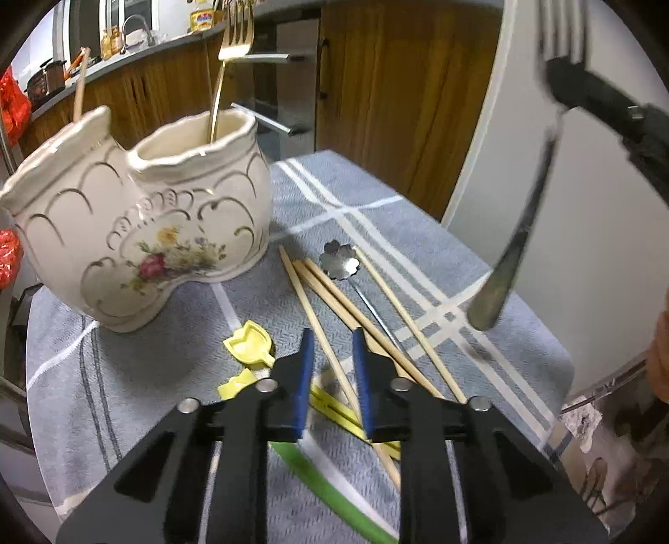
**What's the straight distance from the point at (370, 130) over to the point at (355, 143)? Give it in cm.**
Just about 5.7 cm.

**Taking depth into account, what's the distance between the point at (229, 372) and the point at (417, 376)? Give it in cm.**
Roughly 10.7 cm in a straight line.

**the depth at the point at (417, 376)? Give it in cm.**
Around 13.2 cm.

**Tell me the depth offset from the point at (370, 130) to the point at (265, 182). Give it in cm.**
-29.1 cm.

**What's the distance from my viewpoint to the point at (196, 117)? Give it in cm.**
It's about 13.5 cm away.

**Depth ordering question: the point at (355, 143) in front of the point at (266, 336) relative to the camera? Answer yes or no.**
no

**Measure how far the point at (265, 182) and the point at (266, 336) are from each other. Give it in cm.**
They're about 9.1 cm apart.

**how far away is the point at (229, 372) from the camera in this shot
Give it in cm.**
13.2 cm.

